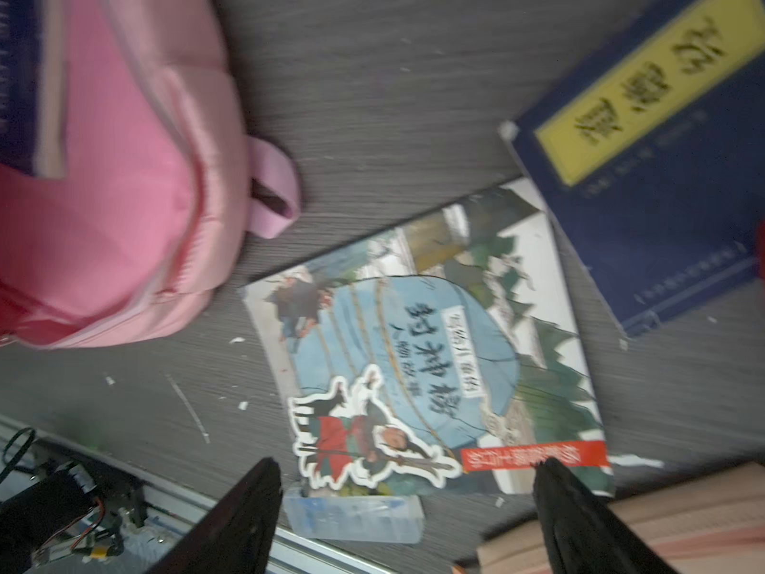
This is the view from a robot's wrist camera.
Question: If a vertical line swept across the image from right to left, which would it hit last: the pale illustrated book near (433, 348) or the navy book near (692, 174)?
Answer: The pale illustrated book.

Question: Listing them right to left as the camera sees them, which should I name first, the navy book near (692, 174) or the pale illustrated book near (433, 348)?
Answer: The navy book.

